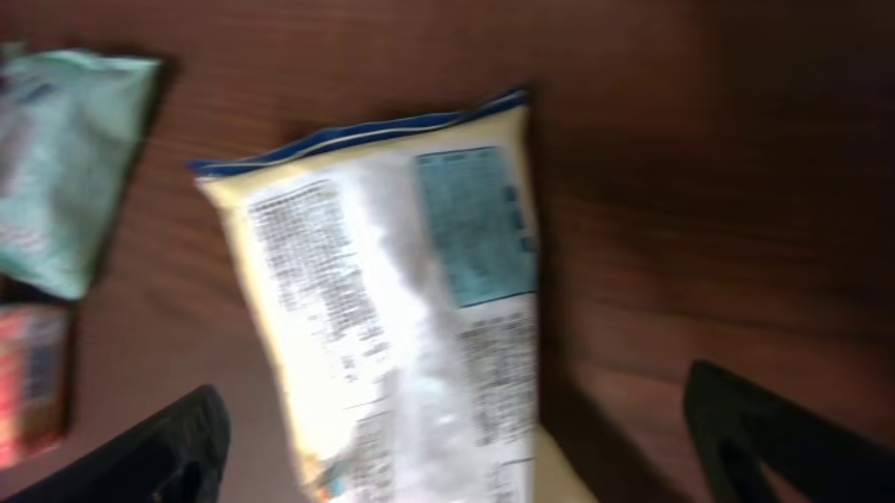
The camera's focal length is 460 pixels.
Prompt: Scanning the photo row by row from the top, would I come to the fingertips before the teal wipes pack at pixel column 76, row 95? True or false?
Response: False

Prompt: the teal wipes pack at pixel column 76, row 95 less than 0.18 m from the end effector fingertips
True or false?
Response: False

